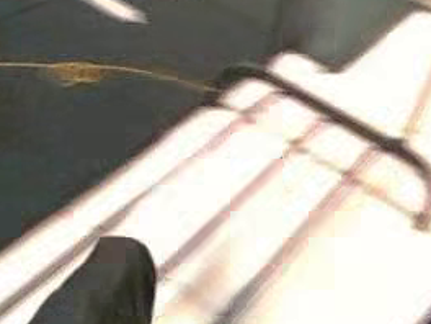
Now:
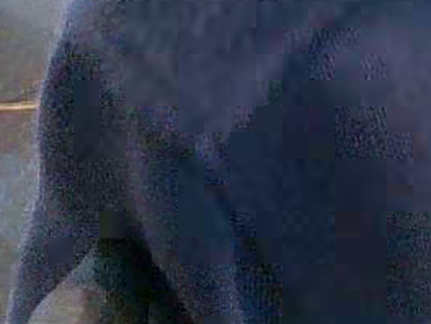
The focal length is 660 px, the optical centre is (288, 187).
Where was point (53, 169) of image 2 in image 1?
moved
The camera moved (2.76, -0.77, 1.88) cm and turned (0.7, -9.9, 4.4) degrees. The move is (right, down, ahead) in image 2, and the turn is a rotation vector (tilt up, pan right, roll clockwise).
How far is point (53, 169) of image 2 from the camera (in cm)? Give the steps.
In image 1: it moved, so can't triangulate
Depth by eye ≈ 9.9 cm
